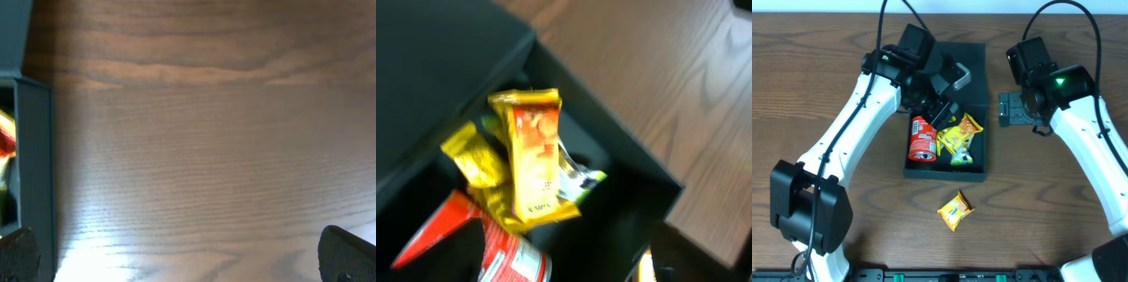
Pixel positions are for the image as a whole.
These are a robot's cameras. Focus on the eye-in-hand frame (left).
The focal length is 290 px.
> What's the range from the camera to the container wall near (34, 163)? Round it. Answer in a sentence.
The depth of the container wall near (34, 163) is 21 centimeters.
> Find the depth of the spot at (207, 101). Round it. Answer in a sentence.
Seen from the camera, the spot at (207, 101) lies at a depth of 28 centimeters.
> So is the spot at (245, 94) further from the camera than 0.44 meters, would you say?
No
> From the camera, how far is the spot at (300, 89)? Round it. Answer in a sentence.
The z-distance from the camera to the spot at (300, 89) is 30 centimeters.
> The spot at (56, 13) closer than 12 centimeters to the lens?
No
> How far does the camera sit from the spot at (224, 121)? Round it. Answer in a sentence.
Looking through the camera, the spot at (224, 121) is about 29 centimeters away.
